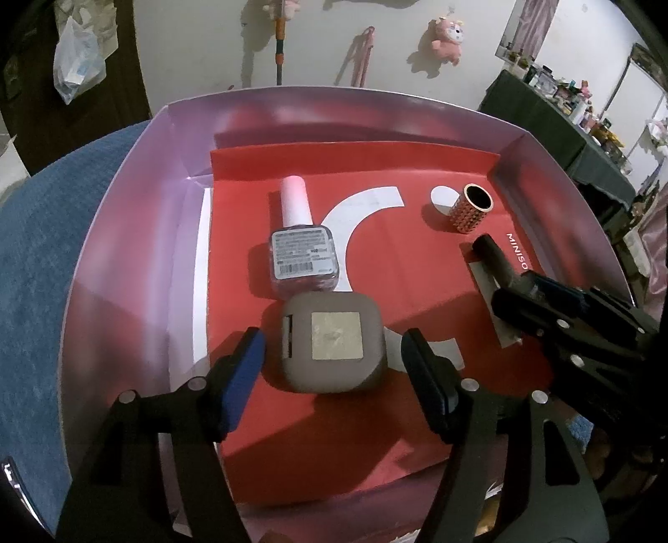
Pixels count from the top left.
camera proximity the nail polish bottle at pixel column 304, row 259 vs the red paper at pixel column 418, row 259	nail polish bottle
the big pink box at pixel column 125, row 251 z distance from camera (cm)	9.0
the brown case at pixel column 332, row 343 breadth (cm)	4.6
